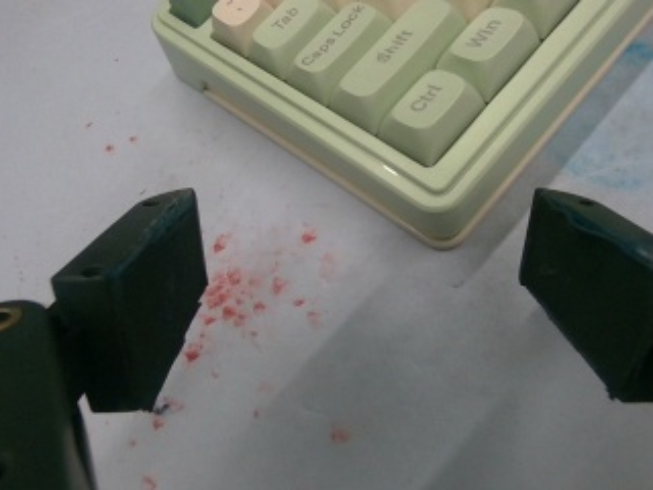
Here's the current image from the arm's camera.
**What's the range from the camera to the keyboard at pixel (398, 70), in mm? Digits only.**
115

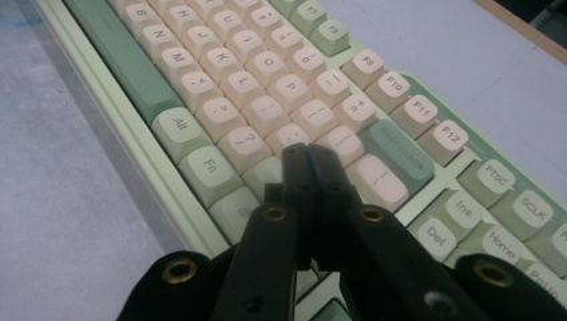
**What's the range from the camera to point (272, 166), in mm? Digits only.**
119

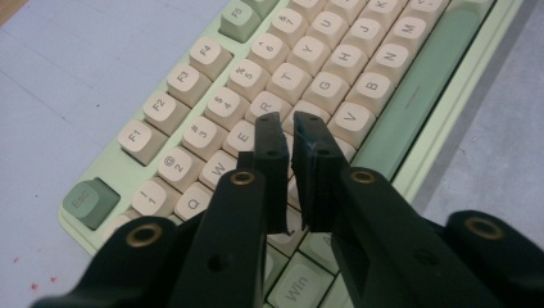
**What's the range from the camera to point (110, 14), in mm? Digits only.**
239

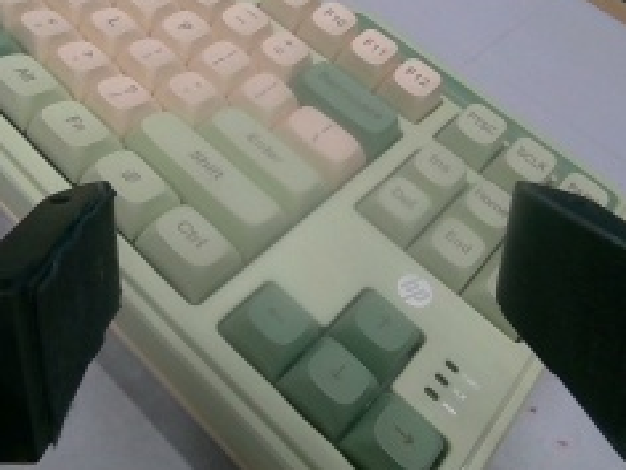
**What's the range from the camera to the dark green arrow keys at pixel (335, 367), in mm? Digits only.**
134

